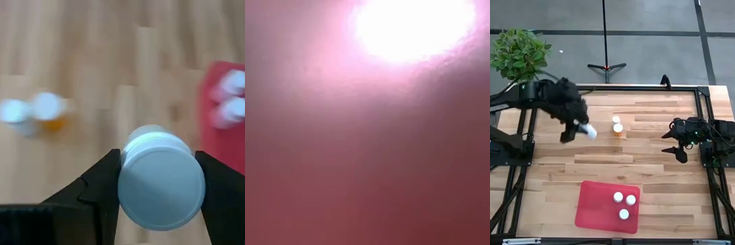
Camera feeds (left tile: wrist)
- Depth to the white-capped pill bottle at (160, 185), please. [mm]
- 88 millimetres
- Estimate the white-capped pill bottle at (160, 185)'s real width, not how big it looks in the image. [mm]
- 35 millimetres
